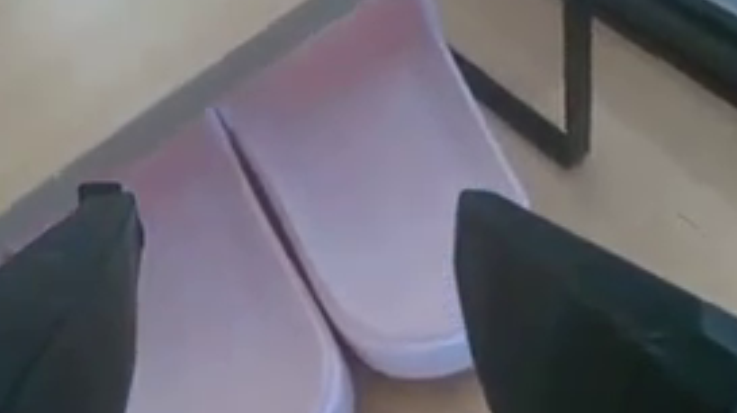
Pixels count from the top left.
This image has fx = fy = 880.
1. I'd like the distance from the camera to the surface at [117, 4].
9.0 inches
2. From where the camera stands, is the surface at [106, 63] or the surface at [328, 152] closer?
The surface at [106, 63]
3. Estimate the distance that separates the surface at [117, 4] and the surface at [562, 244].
6.7 inches
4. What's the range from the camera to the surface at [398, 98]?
13.0 inches
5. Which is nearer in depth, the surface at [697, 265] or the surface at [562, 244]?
The surface at [562, 244]
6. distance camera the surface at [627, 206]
12.7 inches
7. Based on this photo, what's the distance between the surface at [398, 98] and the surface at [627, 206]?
3.4 inches
